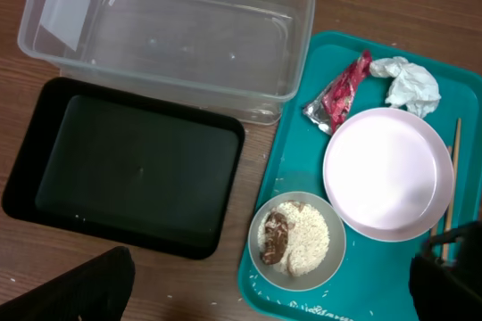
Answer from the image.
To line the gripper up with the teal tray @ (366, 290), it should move 0.127 m to the right and 0.259 m down.
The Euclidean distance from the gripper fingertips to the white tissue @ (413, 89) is 0.385 m.
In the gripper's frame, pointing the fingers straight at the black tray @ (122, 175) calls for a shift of 0.206 m to the left and 0.118 m down.
